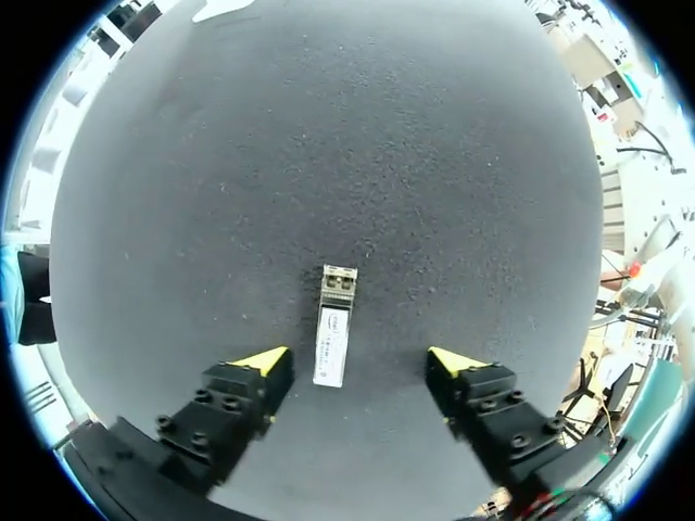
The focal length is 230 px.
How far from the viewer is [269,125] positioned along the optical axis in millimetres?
96

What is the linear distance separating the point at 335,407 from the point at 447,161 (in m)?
0.138

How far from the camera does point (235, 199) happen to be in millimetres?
96

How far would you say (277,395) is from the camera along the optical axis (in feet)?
0.259

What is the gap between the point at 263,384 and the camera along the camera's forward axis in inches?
2.73

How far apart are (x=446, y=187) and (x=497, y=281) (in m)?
0.056

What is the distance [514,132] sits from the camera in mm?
104

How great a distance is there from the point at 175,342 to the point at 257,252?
0.255 ft

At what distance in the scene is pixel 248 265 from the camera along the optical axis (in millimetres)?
97

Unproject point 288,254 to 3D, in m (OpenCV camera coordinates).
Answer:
(-0.031, -0.005, 0.098)

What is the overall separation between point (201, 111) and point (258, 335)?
0.140m

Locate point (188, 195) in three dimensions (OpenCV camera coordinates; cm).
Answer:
(-9.2, -3.8, 9.4)

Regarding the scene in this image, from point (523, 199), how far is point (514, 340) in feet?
0.273

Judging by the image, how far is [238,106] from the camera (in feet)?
0.309

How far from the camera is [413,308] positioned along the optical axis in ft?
0.332

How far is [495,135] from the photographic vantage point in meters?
0.103

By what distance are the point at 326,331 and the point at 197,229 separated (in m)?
0.083

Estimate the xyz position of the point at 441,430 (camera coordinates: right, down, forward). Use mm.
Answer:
(50, 98, 104)
